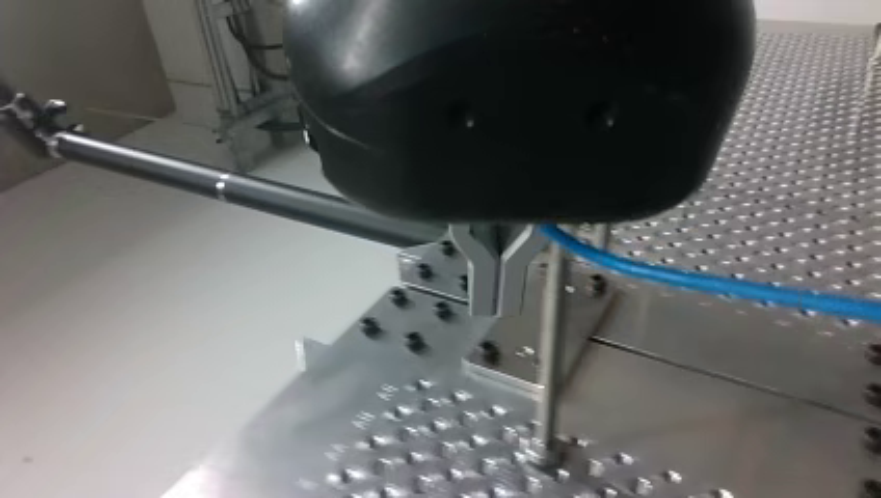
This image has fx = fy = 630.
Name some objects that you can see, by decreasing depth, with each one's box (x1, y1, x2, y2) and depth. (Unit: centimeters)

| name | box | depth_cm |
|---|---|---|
| metal frame | [193, 0, 293, 172] | 212.2 |
| black metal pole | [50, 133, 445, 247] | 53.8 |
| black bolt | [588, 274, 609, 297] | 36.4 |
| black bolt | [359, 317, 382, 338] | 34.9 |
| black bolt | [405, 332, 426, 355] | 33.7 |
| metal mounting plate | [463, 264, 615, 394] | 33.5 |
| black bolt | [478, 340, 501, 365] | 32.0 |
| thin metal rod | [534, 245, 569, 465] | 23.0 |

